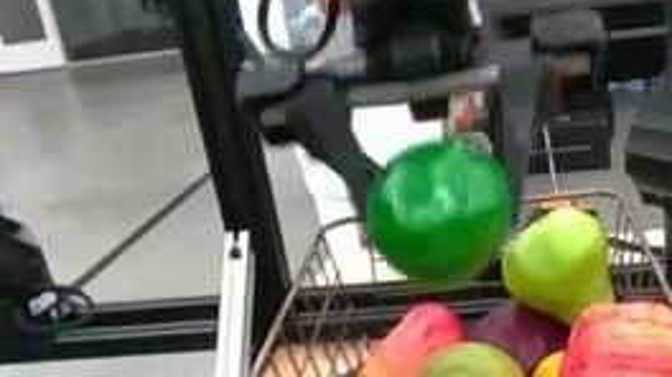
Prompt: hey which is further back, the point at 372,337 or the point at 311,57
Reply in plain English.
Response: Between the point at 372,337 and the point at 311,57, the more distant from the lens is the point at 372,337.

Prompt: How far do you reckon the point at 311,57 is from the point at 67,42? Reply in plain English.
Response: The point at 311,57 and the point at 67,42 are 5.064 m apart.

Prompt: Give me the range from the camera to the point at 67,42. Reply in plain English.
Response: Along the camera's viewing axis, the point at 67,42 is 5.187 m out.

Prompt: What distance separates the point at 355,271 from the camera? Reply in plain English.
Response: The range from the camera to the point at 355,271 is 0.758 m.

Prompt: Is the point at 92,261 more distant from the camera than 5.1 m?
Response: No

